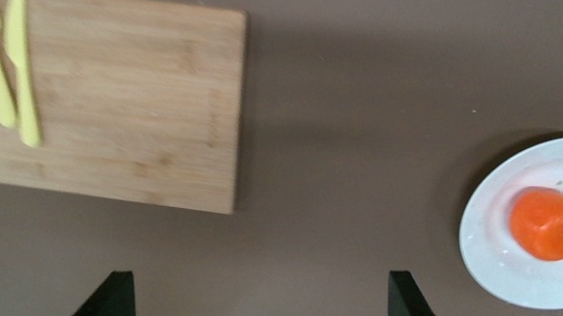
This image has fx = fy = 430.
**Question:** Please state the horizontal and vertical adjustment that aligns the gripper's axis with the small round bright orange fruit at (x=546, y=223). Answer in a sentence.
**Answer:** To line the gripper up with the small round bright orange fruit at (x=546, y=223) in its own frame, it should move 28.0 cm right and 7.4 cm down.

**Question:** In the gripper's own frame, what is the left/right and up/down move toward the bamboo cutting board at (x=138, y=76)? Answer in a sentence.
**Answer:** The lateral and vertical move bringing the gripper in line with the bamboo cutting board is 15.3 cm left and 8.0 cm up.

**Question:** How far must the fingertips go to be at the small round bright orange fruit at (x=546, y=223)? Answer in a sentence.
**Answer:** From the fingertips, the distance to the small round bright orange fruit at (x=546, y=223) comes to 40.3 cm.

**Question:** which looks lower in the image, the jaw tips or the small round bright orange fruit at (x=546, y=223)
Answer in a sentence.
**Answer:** The jaw tips are lower in the image.

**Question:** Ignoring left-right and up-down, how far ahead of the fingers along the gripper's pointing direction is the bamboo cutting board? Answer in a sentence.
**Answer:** Projected onto the approach axis, the distance from the fingertips to the bamboo cutting board comes to 30.7 cm.

